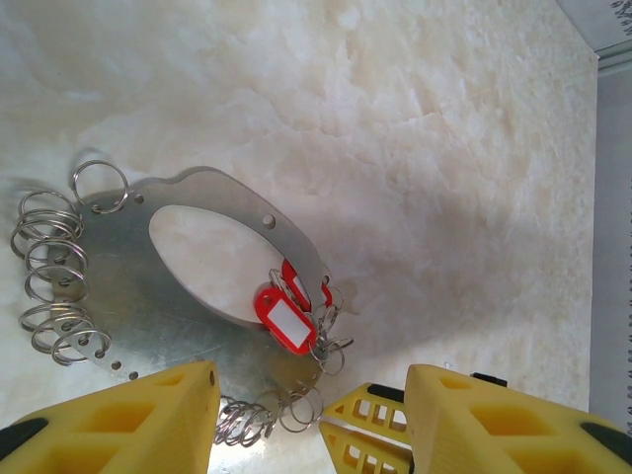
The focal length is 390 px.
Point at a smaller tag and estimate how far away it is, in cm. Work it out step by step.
Location: (279, 315)
Endpoints: (272, 333), (299, 308)
Size in the image = √((299 − 272)² + (333 − 308)²) = 37 px
Actual size ≈ 2.2 cm
Distance from the camera = focal length × actual size / size in the image = 390 × 2.2 / 37 = 23.2 cm
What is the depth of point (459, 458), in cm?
6.3
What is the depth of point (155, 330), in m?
0.194
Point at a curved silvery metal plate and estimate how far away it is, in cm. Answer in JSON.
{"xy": [156, 323], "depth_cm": 19.4}
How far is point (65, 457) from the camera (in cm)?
6.0
